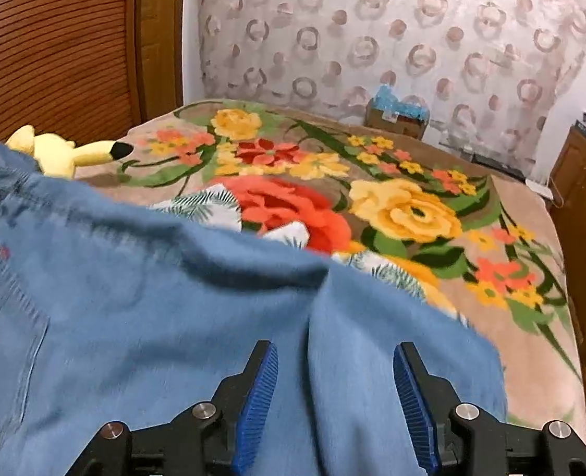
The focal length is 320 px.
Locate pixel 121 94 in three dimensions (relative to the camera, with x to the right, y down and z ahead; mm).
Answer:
(-626, -525, 1017)

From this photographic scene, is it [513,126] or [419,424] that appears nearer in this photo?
[419,424]

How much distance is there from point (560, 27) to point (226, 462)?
2039 mm

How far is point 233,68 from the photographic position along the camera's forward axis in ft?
6.078

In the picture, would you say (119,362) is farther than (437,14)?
No

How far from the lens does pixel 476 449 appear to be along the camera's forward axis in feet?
0.182

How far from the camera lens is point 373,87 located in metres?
1.639

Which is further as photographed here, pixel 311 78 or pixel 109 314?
pixel 311 78

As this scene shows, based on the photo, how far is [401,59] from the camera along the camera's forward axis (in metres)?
1.504

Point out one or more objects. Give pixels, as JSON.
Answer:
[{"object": "bed", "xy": [520, 330]}]

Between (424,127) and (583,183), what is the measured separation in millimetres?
882

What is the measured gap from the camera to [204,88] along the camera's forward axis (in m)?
1.993

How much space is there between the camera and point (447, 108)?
1.543 m

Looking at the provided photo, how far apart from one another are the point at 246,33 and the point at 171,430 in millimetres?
2085

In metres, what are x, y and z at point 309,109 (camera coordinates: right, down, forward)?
(0.083, -0.741, 1.835)

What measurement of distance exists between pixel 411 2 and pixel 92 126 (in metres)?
1.551

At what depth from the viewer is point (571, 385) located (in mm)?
381

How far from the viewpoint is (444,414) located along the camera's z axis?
0.072 metres
